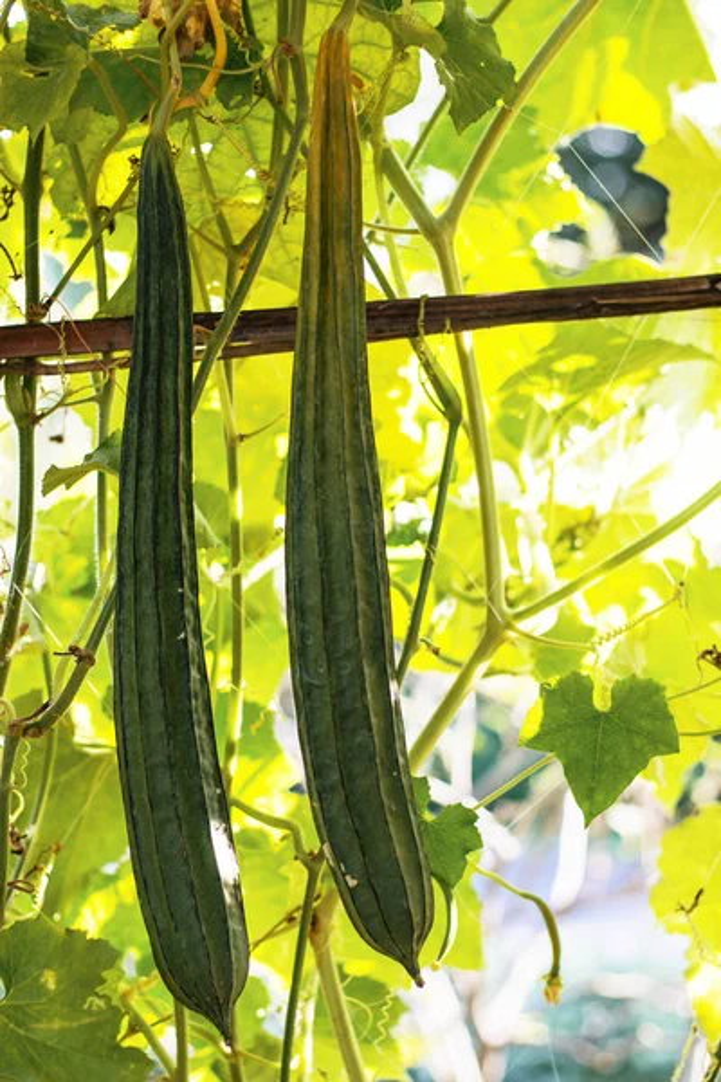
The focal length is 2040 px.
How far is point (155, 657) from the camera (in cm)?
89.5
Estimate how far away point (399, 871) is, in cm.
88.1
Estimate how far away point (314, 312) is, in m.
0.917
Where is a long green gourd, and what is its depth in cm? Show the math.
Position in the image: (345, 556)
Edge pixels: (323, 36), (374, 945)
Size in the image = √((374 - 323)² + (945 - 36)²) = 910 px
Physical size ≈ 40.0 cm
Depth = focal length × physical size / size in the image = 2040 × 40.0 / 910 = 89.7 cm
